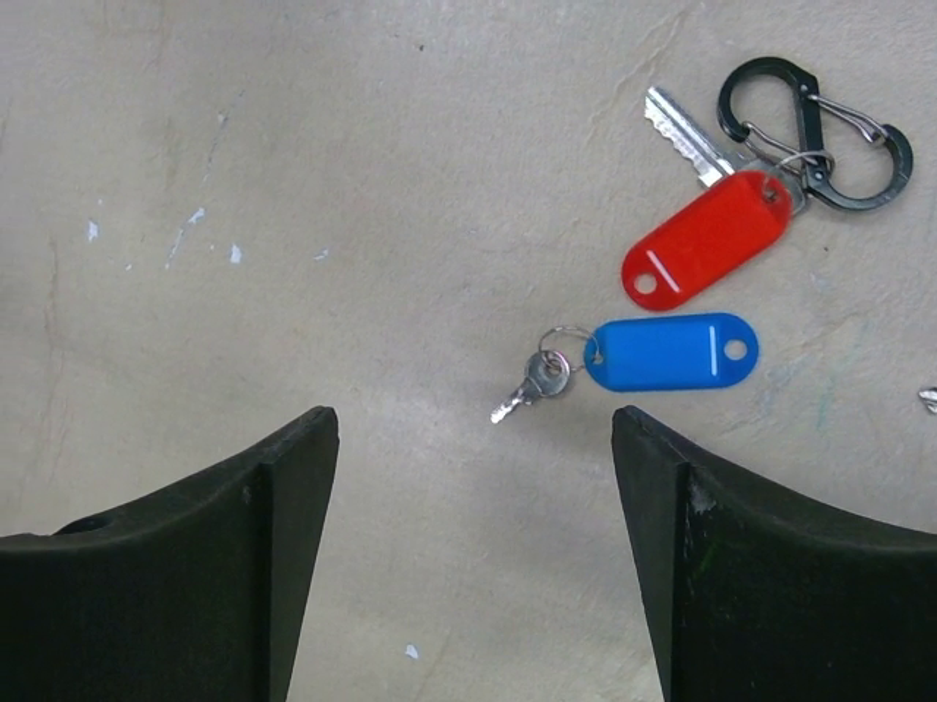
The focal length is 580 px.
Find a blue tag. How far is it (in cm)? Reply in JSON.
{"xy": [671, 351], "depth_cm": 16.8}
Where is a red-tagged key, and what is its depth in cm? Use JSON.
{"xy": [685, 129], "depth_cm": 15.8}
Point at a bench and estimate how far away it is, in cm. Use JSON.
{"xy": [293, 176], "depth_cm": 19.9}
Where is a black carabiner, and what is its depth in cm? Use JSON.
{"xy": [813, 117], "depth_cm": 14.4}
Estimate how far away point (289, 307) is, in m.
0.21
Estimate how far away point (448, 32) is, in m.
0.17
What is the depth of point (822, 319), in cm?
15.7
